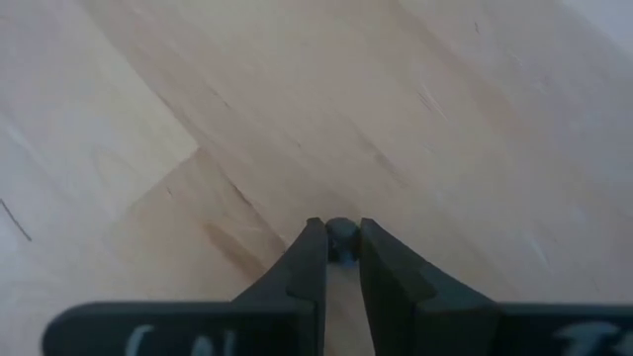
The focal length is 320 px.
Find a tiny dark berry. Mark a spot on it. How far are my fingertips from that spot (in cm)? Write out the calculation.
Where the fingertips would meet: at (346, 233), depth: about 10.9 cm
Tiny dark berry: at (340, 229), depth: about 10.6 cm
Forward = object depth - fingertip depth = 10.6 - 10.9 = -0.3 cm
Right of the fingertips: about -0.2 cm
Down from the fingertips: about -0.2 cm
Total distance = sqrt(forward^2 + right^2 + down^2) = sqrt((-0.3)^2 + (-0.2)^2 + (-0.2)^2) = 0.4 cm
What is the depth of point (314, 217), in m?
0.114
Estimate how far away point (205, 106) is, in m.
0.121
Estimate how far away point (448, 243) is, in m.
0.111
